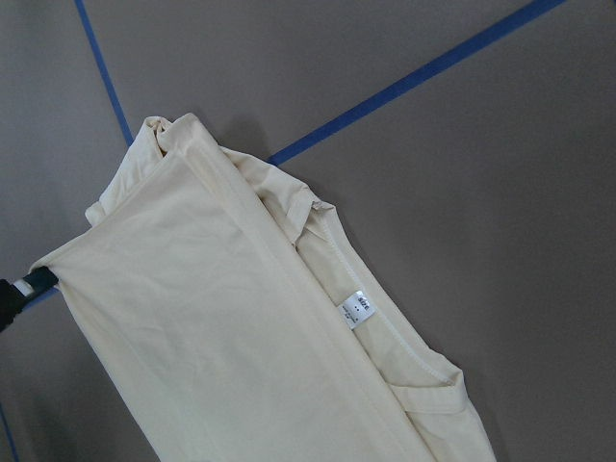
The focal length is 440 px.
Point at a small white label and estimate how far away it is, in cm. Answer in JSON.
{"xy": [356, 310], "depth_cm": 34.0}
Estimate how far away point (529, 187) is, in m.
0.284
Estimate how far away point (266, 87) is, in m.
0.365
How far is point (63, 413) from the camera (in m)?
0.536
